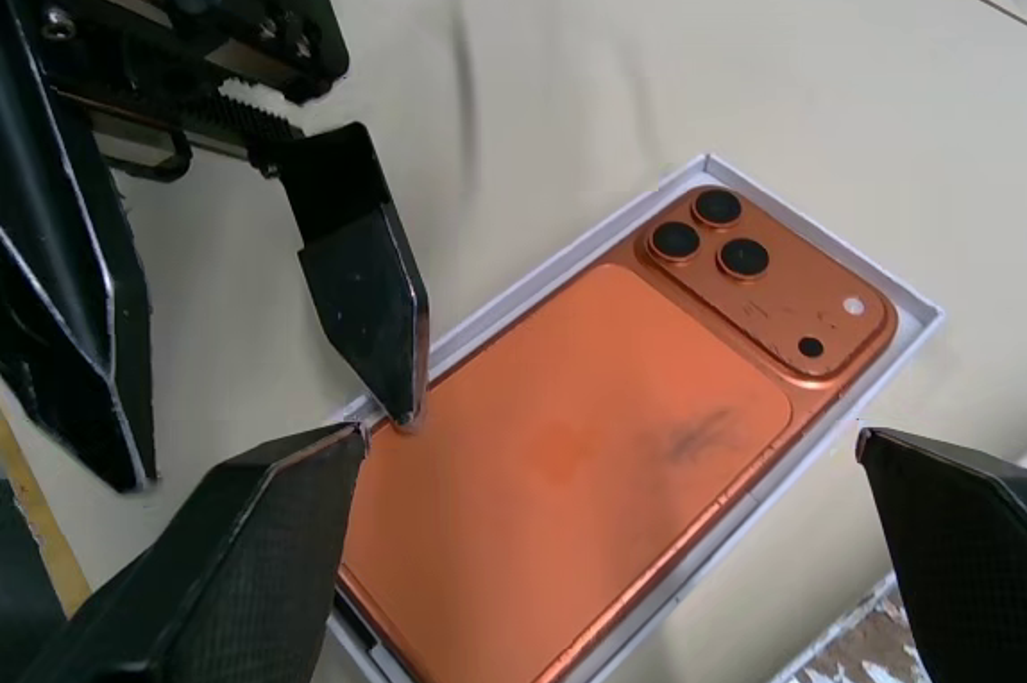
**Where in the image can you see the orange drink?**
not visible

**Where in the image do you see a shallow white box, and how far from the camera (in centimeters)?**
[904, 313], 21.6 centimeters

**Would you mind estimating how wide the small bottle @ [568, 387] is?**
not in frame

